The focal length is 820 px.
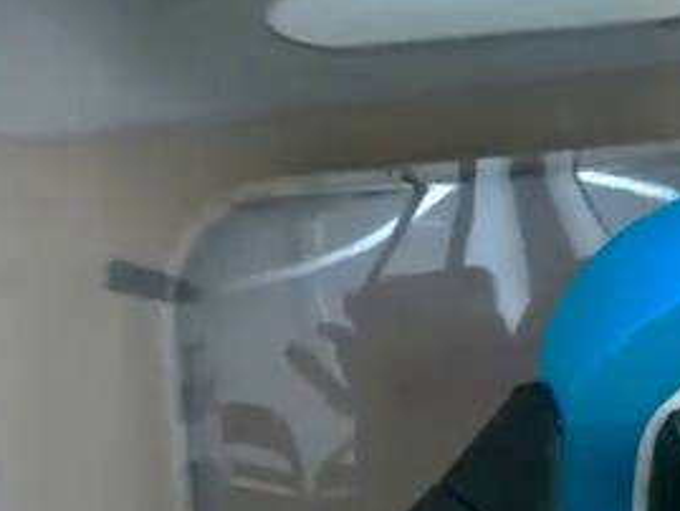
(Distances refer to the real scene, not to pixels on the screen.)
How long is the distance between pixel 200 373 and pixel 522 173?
0.07 m

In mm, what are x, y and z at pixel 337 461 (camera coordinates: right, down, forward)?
(0, 38, 154)

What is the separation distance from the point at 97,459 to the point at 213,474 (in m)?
0.02

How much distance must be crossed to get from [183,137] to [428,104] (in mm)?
44

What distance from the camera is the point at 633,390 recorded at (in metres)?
0.09

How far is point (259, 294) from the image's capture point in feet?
0.52

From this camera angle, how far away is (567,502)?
0.09 m

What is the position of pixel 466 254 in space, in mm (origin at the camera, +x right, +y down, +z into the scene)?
(25, 0, 157)

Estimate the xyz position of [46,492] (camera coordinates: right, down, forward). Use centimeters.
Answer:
(-5.0, 4.2, 15.7)

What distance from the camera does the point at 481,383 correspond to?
153 millimetres

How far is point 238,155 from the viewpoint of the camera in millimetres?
159

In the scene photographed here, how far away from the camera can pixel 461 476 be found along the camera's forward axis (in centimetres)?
7.4

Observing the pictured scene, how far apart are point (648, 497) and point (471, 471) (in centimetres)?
2.8

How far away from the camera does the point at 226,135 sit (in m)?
0.16

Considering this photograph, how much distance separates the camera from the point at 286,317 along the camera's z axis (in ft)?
0.52

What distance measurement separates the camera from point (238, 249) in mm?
161
